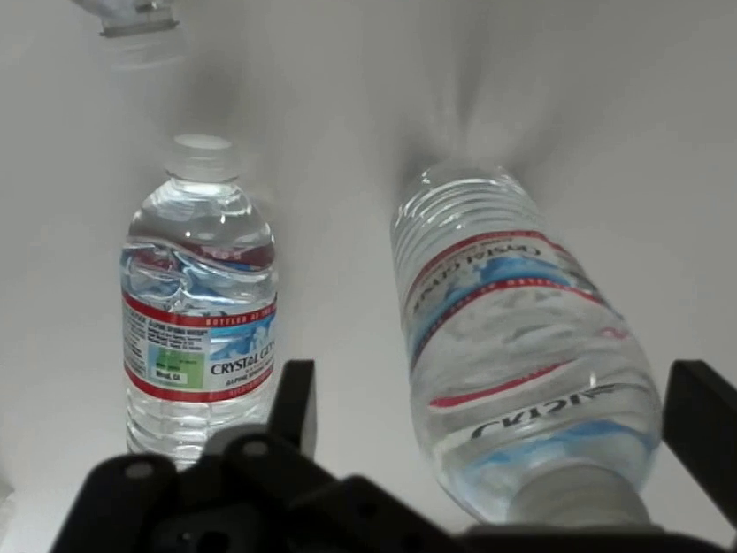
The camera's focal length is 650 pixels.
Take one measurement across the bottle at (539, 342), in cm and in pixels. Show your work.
Physical size ≈ 5.6 cm
Endpoints: (409, 358), (630, 332)
Size in the image = √((630 - 409)² + (358 - 332)²) = 223 px
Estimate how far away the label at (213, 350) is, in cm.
25.6
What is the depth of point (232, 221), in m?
0.26
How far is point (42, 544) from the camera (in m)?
0.39
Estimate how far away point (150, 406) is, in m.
0.26
